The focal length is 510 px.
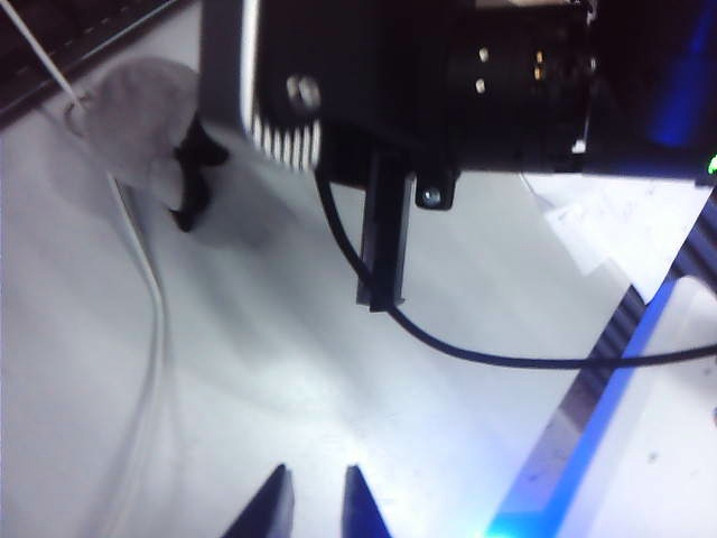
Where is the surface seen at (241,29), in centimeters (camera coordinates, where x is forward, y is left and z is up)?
(10.8, 2.7, 5.1)

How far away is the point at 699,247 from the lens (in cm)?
48.4

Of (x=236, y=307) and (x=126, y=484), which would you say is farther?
(x=236, y=307)

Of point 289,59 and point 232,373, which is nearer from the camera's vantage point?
point 289,59

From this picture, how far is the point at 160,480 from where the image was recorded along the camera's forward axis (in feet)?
0.76

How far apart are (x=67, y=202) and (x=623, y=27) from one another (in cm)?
24.8

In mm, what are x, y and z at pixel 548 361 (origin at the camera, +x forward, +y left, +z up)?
(353, -125, -63)

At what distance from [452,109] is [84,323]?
0.19m

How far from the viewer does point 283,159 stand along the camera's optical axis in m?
0.12

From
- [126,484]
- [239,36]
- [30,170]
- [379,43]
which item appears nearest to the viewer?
[239,36]

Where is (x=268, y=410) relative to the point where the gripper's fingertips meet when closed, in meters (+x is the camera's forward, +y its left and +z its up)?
(0.167, 0.042, -0.034)

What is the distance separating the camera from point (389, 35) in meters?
0.14

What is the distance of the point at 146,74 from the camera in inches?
8.61

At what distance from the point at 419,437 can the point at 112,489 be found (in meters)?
0.16

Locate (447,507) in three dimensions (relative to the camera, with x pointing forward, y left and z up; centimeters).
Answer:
(28.7, -4.5, -13.3)

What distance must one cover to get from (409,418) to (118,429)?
0.15 meters

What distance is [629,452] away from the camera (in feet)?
1.17

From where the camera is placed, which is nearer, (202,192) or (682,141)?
(682,141)

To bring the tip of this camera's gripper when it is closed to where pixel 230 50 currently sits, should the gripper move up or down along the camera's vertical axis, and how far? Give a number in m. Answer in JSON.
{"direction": "up", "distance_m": 0.086}

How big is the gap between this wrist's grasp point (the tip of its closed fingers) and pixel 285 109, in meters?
0.08

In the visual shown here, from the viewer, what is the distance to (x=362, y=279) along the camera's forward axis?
20.4cm

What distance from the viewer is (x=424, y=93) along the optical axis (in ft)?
0.55

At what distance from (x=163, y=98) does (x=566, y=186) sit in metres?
0.33

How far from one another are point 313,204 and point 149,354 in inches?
5.01

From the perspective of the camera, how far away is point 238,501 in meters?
0.24

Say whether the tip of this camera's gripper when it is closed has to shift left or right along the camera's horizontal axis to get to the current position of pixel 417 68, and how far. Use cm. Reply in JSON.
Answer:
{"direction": "right", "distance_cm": 2.5}

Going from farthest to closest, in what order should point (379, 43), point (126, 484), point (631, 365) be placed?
1. point (631, 365)
2. point (126, 484)
3. point (379, 43)
